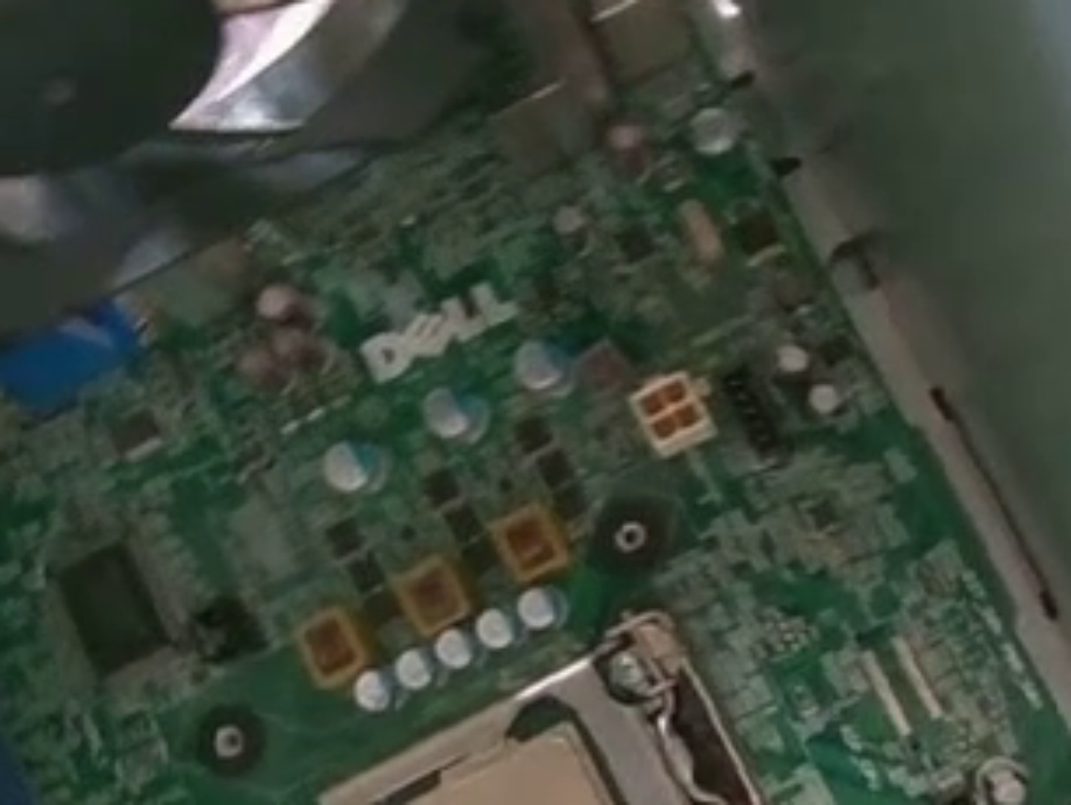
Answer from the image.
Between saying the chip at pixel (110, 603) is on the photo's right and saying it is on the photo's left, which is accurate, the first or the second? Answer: The second.
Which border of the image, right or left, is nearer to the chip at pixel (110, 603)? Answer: Left.
